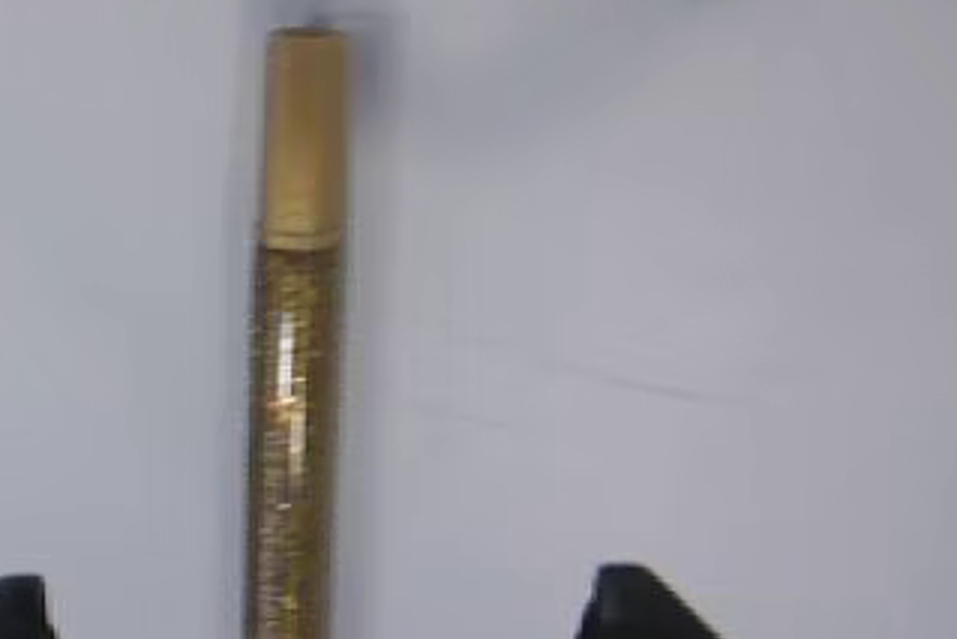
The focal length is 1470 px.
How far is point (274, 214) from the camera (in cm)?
22.5
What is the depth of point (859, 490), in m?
0.227
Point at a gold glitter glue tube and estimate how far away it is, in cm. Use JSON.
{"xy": [304, 148], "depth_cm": 22.1}
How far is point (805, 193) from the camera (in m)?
0.215
